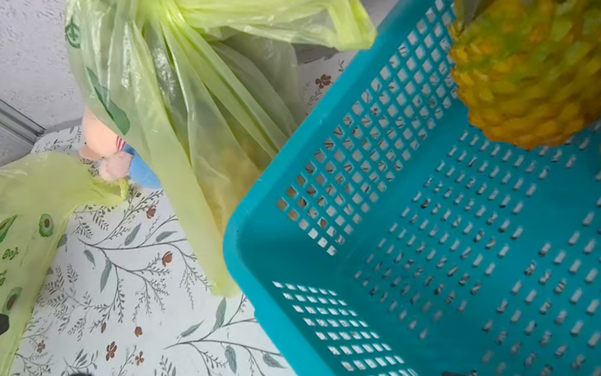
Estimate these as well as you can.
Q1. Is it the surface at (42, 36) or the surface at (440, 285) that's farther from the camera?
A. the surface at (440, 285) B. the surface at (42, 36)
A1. B

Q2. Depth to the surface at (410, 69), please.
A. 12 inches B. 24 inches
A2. A

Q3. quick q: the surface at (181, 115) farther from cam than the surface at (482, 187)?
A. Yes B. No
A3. B

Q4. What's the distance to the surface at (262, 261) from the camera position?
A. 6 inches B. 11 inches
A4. B

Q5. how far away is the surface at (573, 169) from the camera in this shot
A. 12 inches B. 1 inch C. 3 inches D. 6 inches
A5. A

